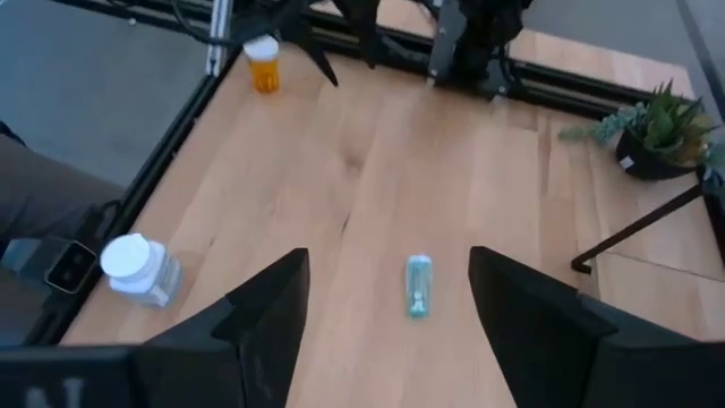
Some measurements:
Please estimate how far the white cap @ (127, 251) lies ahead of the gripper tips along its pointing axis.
About 7.4 inches.
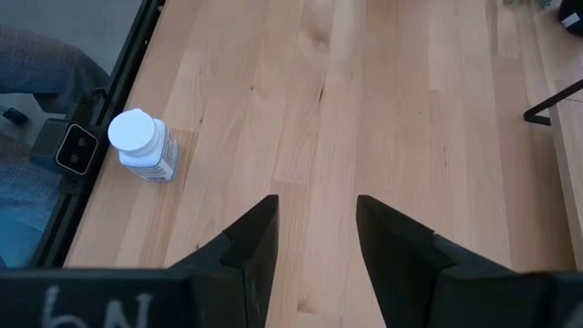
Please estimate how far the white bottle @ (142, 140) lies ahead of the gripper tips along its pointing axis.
About 6.0 inches.
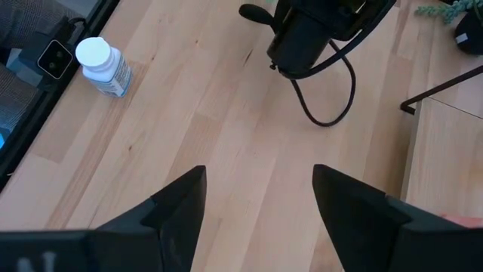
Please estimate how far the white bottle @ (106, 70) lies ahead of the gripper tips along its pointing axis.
About 8.8 inches.
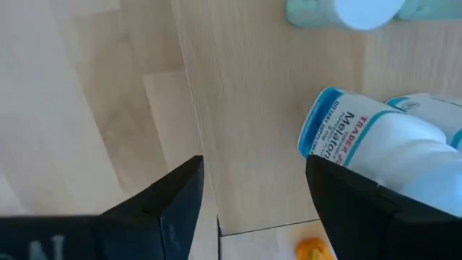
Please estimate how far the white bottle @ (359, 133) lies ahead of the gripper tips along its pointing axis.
About 0.5 inches.
